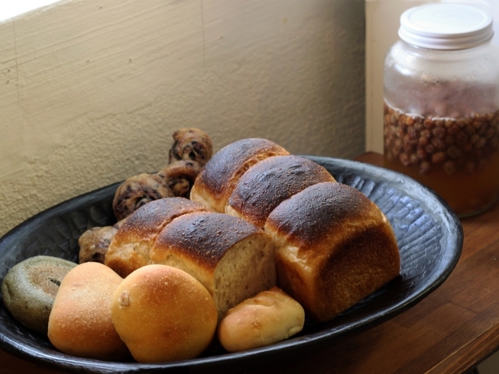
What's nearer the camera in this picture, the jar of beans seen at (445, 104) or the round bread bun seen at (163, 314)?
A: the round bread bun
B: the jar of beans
A

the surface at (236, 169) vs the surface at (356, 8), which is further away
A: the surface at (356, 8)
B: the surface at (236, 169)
A

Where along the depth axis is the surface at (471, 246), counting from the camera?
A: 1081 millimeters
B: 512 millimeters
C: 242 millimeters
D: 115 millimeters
A

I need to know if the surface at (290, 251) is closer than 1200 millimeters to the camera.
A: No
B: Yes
B

